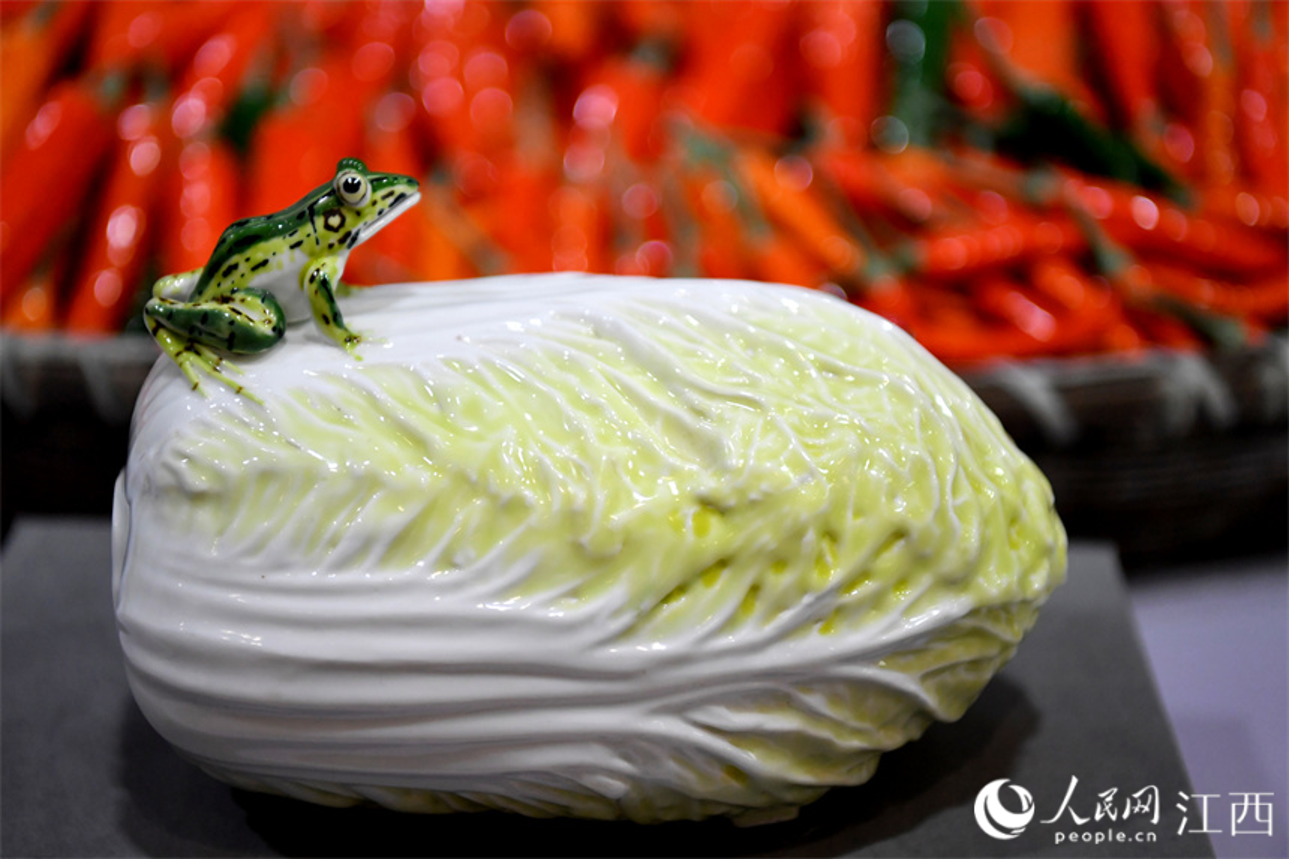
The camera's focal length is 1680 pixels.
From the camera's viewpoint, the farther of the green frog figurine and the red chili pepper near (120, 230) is the red chili pepper.
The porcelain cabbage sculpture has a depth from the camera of 0.413 metres.
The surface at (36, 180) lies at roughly 0.710 metres from the camera.
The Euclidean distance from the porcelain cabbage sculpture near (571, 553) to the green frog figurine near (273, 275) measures 0.113 metres.
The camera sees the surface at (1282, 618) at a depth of 0.627 metres.
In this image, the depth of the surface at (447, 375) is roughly 0.432 metres.
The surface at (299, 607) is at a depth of 0.412 metres.
